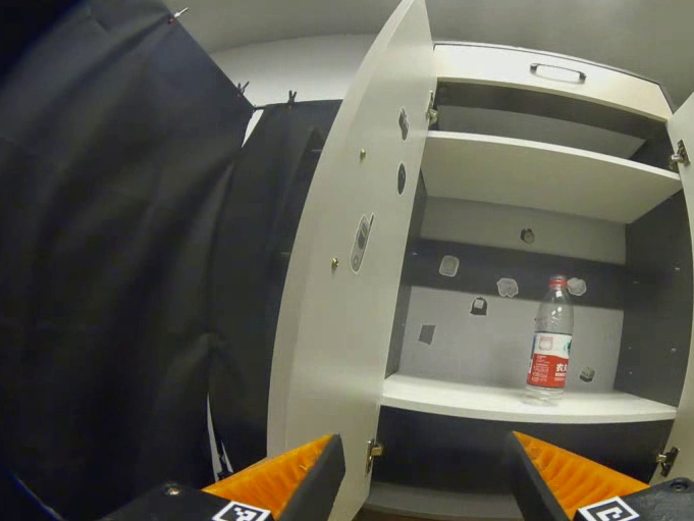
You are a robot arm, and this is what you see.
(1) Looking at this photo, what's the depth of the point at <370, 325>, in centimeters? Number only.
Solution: 33
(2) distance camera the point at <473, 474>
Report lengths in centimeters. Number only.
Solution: 46
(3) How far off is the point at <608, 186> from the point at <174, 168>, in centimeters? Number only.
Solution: 106
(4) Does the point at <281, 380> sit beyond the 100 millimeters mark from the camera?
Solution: yep
